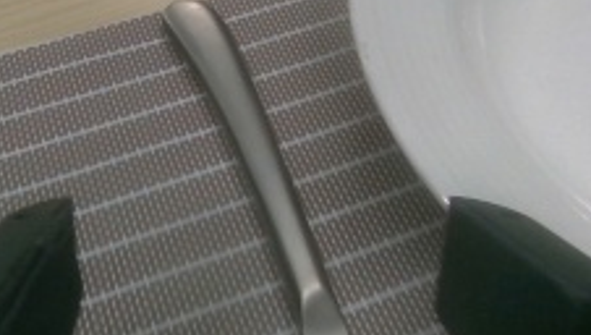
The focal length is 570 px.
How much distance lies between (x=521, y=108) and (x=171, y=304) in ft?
0.374

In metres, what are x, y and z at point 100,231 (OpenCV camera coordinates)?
(-0.053, 0.017, 0.148)

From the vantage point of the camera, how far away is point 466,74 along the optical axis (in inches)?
6.15

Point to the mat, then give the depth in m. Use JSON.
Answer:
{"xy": [108, 147], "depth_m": 0.160}

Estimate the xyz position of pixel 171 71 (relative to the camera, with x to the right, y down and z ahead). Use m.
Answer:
(-0.039, -0.030, 0.176)

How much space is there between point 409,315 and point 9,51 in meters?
0.143

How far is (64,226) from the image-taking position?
0.288 feet

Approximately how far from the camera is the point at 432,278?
0.510ft

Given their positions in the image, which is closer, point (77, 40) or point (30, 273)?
point (30, 273)

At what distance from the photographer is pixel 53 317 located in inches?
3.18

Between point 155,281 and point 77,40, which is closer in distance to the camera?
point 155,281

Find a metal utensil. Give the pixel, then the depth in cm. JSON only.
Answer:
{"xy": [278, 226], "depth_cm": 15.5}

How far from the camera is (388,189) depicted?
166mm

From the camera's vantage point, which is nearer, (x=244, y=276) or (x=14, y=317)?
(x=14, y=317)

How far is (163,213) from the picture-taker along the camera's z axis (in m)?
0.153

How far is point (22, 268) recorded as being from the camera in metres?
0.073

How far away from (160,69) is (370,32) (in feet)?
0.218

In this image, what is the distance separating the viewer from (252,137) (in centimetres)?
16.7

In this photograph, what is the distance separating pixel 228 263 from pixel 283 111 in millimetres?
51
